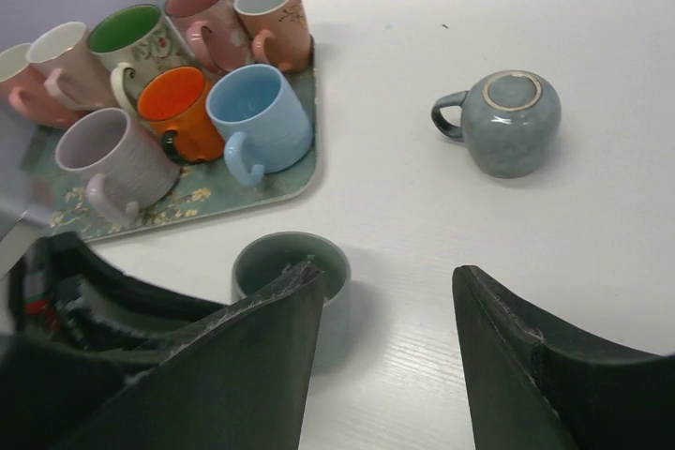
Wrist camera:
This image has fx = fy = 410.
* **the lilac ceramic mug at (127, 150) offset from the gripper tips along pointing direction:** 263 mm
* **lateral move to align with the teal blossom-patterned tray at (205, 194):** Left 228 mm
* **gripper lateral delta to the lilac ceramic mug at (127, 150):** Left 292 mm
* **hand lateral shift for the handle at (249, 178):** Left 155 mm
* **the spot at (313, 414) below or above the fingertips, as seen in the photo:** Below
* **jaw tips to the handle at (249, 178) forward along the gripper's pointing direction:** 236 mm
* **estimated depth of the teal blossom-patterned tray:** 491 mm
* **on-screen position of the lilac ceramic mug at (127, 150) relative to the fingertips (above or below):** Above
